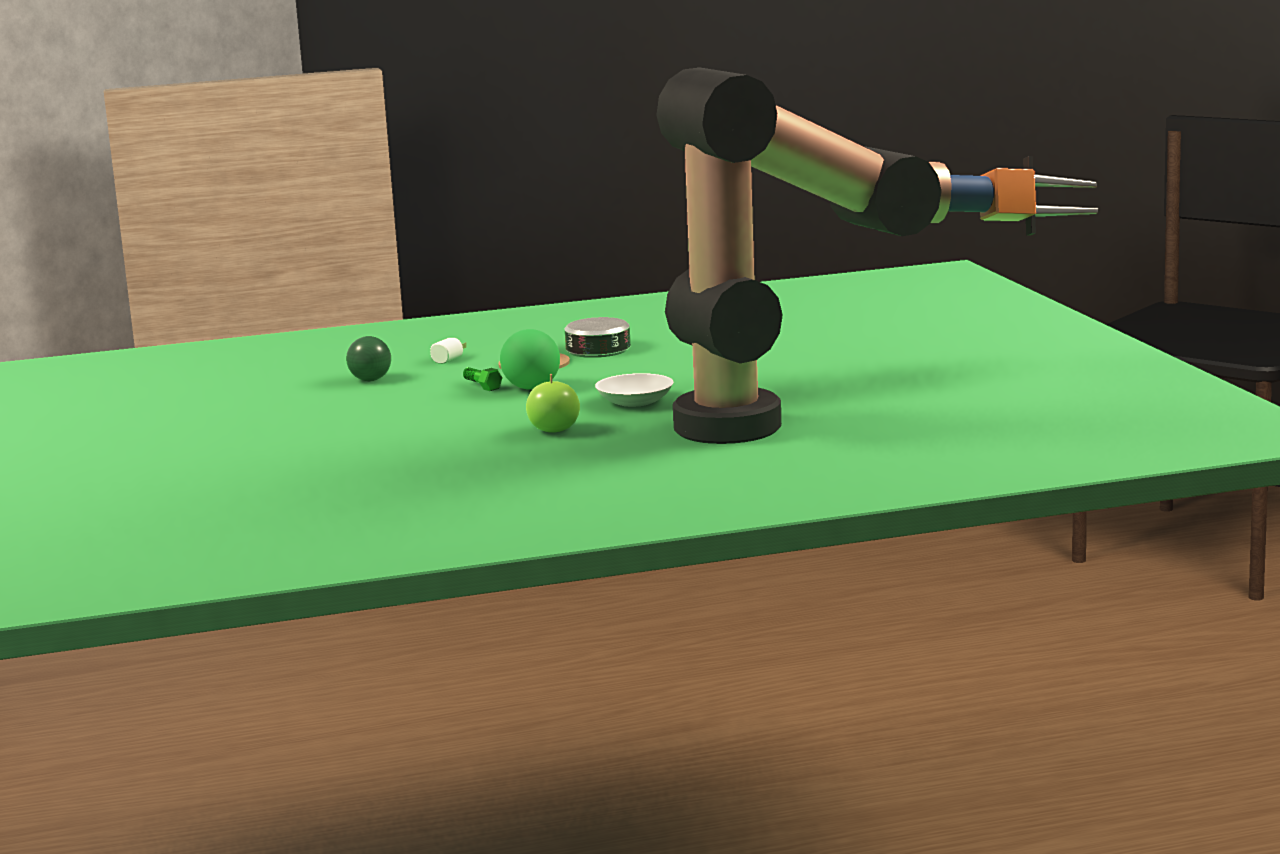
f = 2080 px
Find the distance between the can at [597, 337] and the camera. Report lengths in m. Tell me briefly. Estimated at 2.7 metres.
When you look at this picture and think about how far things are from the camera, which would you say is nearer, the point at [762, 350] or the point at [632, 316]? Tell me briefly. The point at [762, 350] is closer.
Compute the depth of the ball at [529, 358] in camera coordinates. Report lengths in m. Tell me briefly. 2.5 metres.
What distance separates the bowl at [634, 389] from the camera? Report lengths in m. Tell me briefly. Its depth is about 2.5 metres.
Which is closer to the camera if you compare the point at [951, 97] and the point at [500, 302]? Tell me briefly. Should be the point at [951, 97].
